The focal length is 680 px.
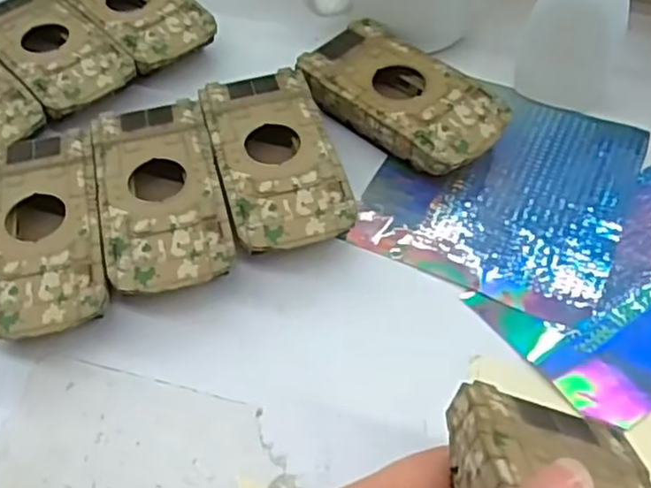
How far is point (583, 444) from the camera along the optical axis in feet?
0.600

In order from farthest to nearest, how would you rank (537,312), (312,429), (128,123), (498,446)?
1. (128,123)
2. (537,312)
3. (312,429)
4. (498,446)

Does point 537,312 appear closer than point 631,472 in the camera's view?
No

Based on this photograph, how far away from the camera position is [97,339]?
0.863 feet

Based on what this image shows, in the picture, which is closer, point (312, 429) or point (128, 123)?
point (312, 429)

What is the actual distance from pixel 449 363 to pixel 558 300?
0.173ft

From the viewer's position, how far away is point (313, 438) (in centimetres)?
24.3

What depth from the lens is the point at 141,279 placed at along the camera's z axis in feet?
0.847

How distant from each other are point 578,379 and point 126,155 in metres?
0.202

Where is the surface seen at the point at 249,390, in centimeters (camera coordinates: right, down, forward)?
(-2.8, 5.4, 25.3)

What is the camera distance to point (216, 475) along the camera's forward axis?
234mm

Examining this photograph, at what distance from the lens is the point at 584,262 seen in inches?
11.28

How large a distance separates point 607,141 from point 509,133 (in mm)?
45

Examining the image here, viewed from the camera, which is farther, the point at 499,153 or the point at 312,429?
the point at 499,153

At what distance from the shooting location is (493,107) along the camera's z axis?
314 millimetres

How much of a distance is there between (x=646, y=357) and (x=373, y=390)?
102 mm

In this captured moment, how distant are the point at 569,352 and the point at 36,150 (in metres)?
0.234

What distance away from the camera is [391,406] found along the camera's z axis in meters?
0.252

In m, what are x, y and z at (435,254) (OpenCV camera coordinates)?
(0.046, 0.004, 0.290)

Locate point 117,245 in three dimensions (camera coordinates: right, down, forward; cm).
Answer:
(-8.2, 0.1, 26.4)

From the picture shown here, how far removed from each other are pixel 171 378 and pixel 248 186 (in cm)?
8.4

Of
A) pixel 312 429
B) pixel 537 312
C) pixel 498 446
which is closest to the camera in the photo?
pixel 498 446

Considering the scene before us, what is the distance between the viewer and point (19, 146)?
11.59 inches
